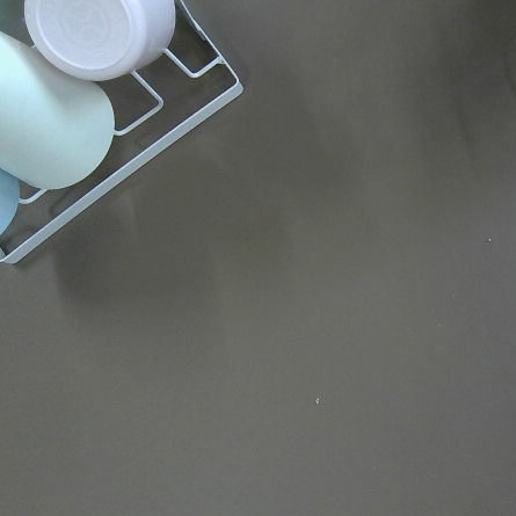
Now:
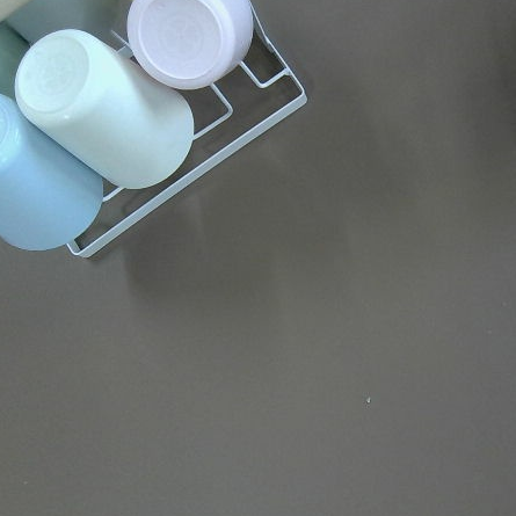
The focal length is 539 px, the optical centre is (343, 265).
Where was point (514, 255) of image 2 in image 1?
[461, 245]
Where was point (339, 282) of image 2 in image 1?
[282, 279]
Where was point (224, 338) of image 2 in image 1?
[163, 343]
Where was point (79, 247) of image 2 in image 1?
[4, 253]
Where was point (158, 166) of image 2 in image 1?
[73, 163]
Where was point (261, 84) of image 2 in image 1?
[192, 73]
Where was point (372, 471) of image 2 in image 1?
[323, 474]
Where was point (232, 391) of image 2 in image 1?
[174, 398]
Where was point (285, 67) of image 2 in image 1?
[218, 55]
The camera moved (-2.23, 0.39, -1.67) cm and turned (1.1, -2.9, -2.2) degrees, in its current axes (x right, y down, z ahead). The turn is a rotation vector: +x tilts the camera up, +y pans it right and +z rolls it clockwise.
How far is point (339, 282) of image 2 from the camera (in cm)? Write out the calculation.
Same point in image 1: (282, 279)
Lens distortion: small
Without the rotation = (282, 279) rotated by (-1.1, 2.9, 2.2) degrees = (309, 287)
Disparity in x = 309 - 339 = -30 px
Pixels from centre = 309 - 343 = -34 px
Depth = (focal length * move right - pixels from centre * move ahead) / disparity = (539 * (-2.23) - (-34) * (-1.67)) / (-30) = (-1201.97 - 56.78) / (-30) = -1258.75 / (-30) = 42.0 cm
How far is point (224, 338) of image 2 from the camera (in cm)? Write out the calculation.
Same point in image 1: (163, 343)
Lens distortion: small
Without the rotation = (163, 343) rotated by (-1.1, 2.9, 2.2) degrees = (189, 346)
Disparity in x = 189 - 224 = -35 px
Pixels from centre = 189 - 343 = -154 px
Depth = (focal length * move right - pixels from centre * move ahead) / disparity = (539 * (-2.23) - (-154) * (-1.67)) / (-35) = (-1201.97 - 257.18) / (-35) = -1459.15 / (-35) = 41.7 cm
